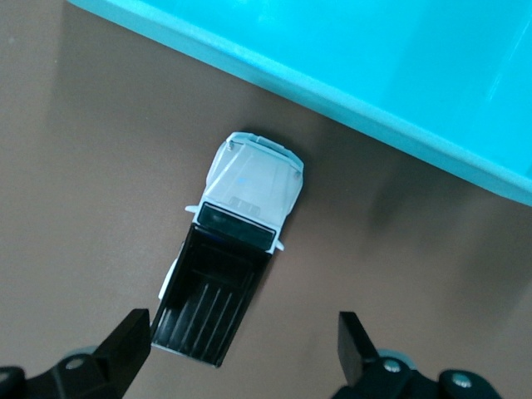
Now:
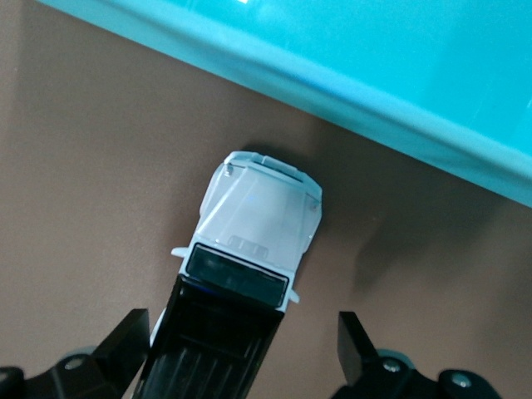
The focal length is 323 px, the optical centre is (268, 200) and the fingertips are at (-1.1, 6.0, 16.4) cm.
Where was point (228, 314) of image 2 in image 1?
[230, 254]
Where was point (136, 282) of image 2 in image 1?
[151, 240]
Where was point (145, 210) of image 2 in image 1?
[159, 180]
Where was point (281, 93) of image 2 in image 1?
[275, 88]
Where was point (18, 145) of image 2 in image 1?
[55, 123]
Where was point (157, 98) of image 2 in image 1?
[173, 88]
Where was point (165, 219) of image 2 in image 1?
[177, 187]
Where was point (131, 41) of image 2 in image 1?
[153, 41]
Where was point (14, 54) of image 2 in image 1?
[55, 49]
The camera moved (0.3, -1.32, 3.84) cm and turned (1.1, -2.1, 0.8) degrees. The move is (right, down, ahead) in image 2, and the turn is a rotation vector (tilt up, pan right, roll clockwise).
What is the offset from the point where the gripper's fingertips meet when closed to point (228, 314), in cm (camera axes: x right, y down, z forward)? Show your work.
Same point in image 1: (230, 254)
Lens distortion: small
With the camera's turn undone = (230, 254) rotated by (-1.1, 2.1, -0.8) degrees = (243, 261)
Shift in y = 261 − 314 = -53 px
Pixels from centre = 261 − 200 = 61 px
Depth = (focal length × move down − pixels from centre × move ahead) / shift = (323 × (-1.32) − 61 × 3.84) / (-53) = (-426.36 − 234.24) / (-53) = -660.6 / (-53) = 12.5 cm
Right of the camera = (x − centre x) × depth / focal length = (228 − 268) × 12.5 / 323 = -1.5 cm
Down from the camera = (y − centre y) × depth / focal length = (314 − 200) × 12.5 / 323 = 4.4 cm
From the fingertips = (right, down, depth) − fingertips = (-1.5, 4.4, 12.5) − (-1.1, 6.0, 16.4) = (-0.4, -1.6, -3.9) cm
If I closed now, would that point be between the fingertips? no
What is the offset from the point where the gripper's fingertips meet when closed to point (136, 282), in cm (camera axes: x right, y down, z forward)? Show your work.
Same point in image 1: (151, 240)
Lens distortion: small
With the camera's turn undone = (151, 240) rotated by (-1.1, 2.1, -0.8) degrees = (165, 247)
Shift in y = 247 − 282 = -35 px
Pixels from centre = 247 − 200 = 47 px
Depth = (focal length × move down − pixels from centre × move ahead) / shift = (323 × (-1.32) − 47 × 3.84) / (-35) = (-426.36 − 180.48) / (-35) = -606.84 / (-35) = 17.3 cm
Right of the camera = (x − centre x) × depth / focal length = (136 − 268) × 17.3 / 323 = -7.1 cm
Down from the camera = (y − centre y) × depth / focal length = (282 − 200) × 17.3 / 323 = 4.4 cm
From the fingertips = (right, down, depth) − fingertips = (-7.1, 4.4, 17.3) − (-1.1, 6.0, 16.4) = (-6.0, -1.6, 0.9) cm
If I closed now, would that point be between the fingertips? no
